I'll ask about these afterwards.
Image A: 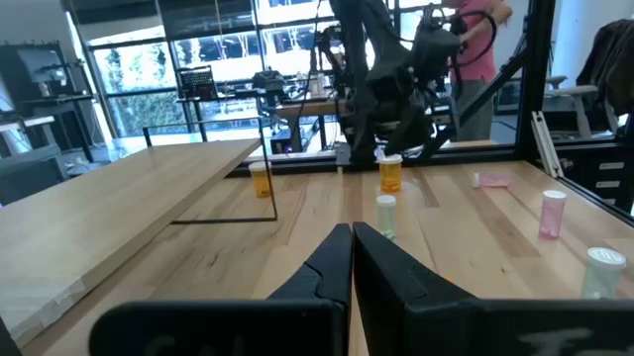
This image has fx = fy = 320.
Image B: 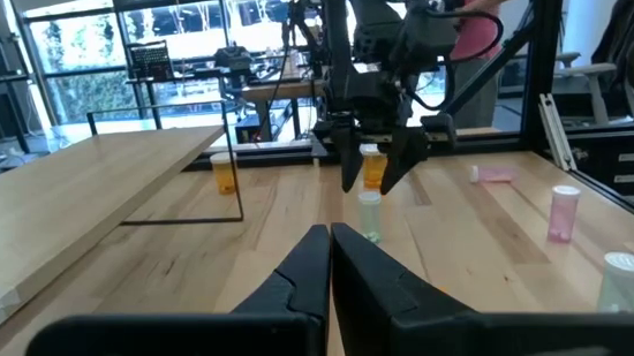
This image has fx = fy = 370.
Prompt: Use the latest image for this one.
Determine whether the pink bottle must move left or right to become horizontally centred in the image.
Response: left

